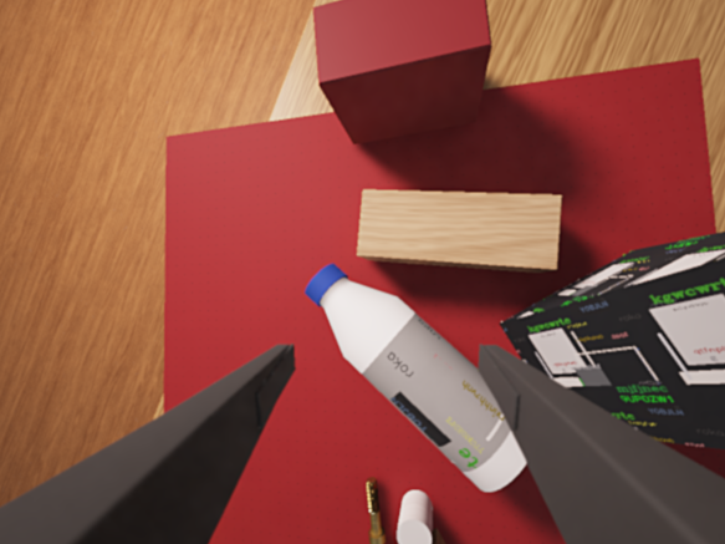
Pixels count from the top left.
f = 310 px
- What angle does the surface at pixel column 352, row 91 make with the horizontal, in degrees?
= 90
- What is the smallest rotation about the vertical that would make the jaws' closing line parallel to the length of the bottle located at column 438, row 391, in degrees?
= 41
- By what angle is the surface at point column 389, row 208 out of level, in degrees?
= 0
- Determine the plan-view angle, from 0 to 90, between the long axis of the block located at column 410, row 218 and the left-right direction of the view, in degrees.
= 5
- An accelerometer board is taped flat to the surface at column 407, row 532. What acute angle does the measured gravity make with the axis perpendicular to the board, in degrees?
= 0
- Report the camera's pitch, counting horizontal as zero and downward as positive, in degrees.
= 76
